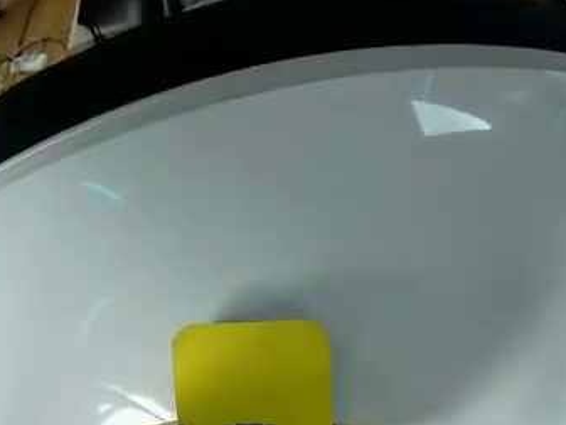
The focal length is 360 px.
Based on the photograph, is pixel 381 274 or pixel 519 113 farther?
pixel 519 113

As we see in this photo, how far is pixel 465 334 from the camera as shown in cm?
12.2

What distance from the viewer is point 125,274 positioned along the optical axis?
13.3 centimetres

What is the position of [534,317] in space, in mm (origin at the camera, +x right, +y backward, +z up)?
(111, -122, -40)

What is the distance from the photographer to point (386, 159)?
0.143 m

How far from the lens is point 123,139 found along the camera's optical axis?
0.151 meters

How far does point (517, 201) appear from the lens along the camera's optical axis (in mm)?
137

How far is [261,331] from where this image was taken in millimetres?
96

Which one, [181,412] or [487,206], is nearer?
[181,412]

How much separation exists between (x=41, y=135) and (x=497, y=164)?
0.227m

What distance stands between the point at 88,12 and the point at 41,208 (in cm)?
94.7

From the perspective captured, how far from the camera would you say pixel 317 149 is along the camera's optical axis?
14.5cm

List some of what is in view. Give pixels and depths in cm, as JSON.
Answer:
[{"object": "eraser", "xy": [250, 402], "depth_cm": 8.8}]

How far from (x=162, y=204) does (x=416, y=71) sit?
0.438 feet

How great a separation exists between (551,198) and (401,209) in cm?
8.4

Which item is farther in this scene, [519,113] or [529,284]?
[519,113]

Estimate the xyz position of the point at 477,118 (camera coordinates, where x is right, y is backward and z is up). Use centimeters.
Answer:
(9.3, -14.9, 4.8)

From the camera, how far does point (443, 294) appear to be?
127mm
